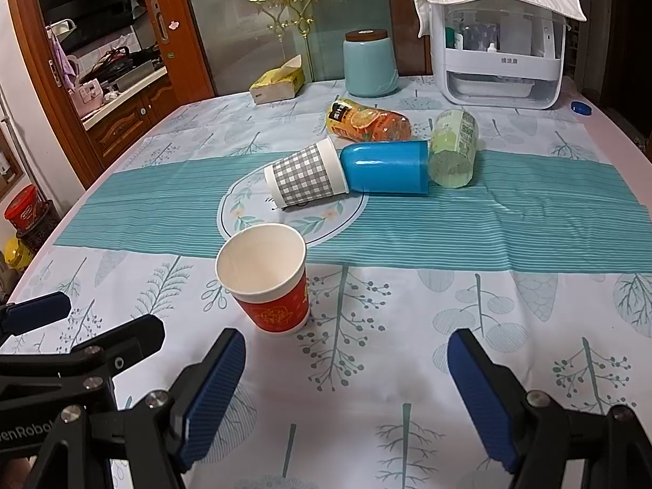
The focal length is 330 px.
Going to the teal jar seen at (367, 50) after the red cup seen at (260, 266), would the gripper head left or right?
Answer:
Right
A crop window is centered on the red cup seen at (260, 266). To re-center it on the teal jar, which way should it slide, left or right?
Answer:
Right
